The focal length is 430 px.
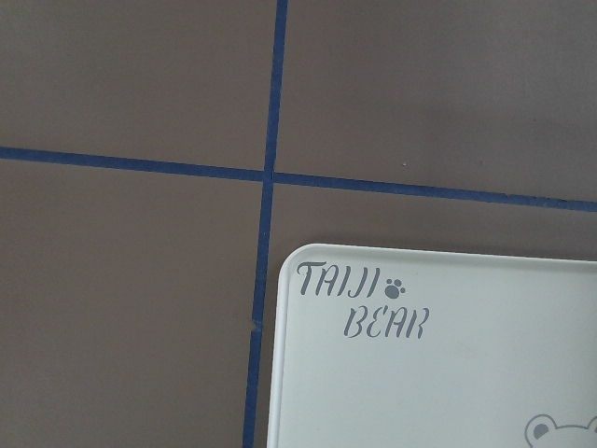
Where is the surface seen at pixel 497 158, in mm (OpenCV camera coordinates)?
(195, -67, 426)

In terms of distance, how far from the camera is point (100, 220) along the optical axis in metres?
0.378

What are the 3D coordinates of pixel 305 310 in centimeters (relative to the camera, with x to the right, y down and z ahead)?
(0.6, 7.7, 39.8)

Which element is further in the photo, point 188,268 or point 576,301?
point 576,301

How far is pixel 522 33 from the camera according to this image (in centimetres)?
43.1

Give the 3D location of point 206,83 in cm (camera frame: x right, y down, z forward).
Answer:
(-8.3, -12.9, 39.0)

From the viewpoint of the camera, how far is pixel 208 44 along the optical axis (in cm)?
39.1

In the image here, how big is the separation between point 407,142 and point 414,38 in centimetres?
10.0

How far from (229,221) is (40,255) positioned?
0.162 m

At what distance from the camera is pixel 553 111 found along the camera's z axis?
0.434m

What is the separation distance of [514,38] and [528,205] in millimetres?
167

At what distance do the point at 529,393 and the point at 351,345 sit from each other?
0.615 ft

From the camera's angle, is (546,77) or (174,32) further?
(546,77)

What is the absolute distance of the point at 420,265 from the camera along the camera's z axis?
41.3 centimetres

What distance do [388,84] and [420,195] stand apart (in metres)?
0.110

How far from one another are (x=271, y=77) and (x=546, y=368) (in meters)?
0.387

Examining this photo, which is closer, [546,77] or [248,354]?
[248,354]

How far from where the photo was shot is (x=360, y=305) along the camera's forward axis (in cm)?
40.5

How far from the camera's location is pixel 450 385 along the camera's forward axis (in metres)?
0.415

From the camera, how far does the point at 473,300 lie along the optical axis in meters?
0.419

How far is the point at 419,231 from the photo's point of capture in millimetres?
415
